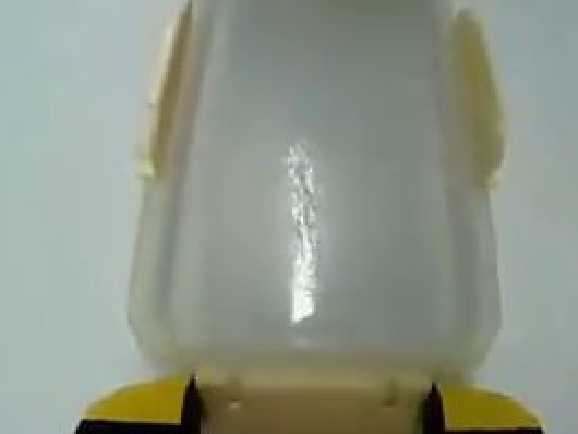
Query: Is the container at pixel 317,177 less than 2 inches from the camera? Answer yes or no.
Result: No
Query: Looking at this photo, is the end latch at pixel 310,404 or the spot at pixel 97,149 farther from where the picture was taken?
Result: spot at pixel 97,149
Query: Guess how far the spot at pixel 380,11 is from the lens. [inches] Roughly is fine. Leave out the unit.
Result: 7
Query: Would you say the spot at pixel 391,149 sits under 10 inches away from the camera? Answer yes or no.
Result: Yes
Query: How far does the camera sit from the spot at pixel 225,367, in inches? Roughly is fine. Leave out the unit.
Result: 5
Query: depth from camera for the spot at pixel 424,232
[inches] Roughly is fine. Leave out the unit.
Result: 5
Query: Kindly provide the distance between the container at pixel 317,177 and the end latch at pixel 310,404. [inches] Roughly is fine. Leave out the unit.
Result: 3
